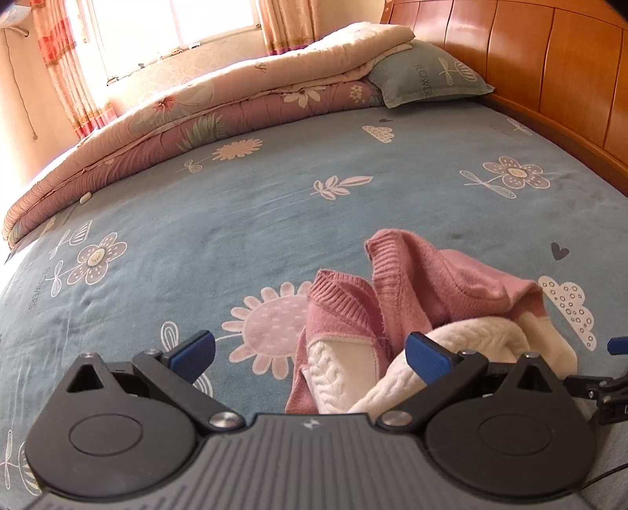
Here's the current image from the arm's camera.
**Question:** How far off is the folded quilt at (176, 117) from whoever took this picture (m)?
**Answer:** 0.799 meters

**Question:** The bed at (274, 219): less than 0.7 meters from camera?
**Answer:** yes

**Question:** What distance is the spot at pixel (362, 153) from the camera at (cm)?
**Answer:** 63.4 centimeters

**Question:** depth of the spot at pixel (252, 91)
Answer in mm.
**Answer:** 821 millimeters

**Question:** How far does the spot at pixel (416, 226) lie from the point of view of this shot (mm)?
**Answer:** 436 millimeters

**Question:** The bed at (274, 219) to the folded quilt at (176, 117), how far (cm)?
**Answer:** 62.3 centimeters

